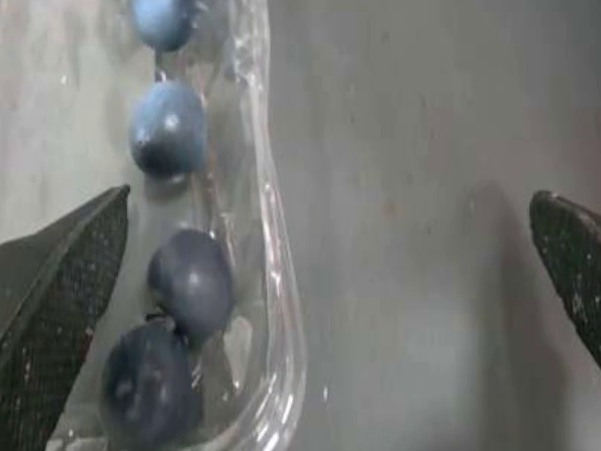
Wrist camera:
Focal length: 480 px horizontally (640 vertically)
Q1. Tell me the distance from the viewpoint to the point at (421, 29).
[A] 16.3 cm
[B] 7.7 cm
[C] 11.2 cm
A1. [A]

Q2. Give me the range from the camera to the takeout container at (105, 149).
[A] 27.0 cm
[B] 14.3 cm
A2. [B]

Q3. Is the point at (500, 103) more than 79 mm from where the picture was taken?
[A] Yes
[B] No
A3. [A]

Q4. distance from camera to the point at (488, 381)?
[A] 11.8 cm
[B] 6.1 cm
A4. [A]

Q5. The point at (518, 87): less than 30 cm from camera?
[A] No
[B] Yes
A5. [B]

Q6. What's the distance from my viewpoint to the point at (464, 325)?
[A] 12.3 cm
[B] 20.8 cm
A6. [A]

